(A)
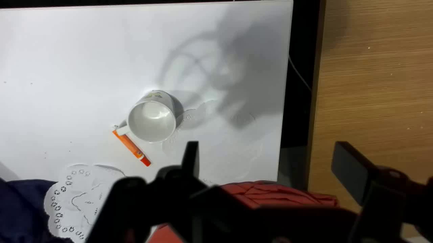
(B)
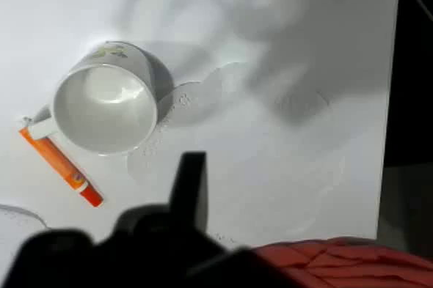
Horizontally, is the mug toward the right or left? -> Left
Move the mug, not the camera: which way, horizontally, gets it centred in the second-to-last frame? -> Right
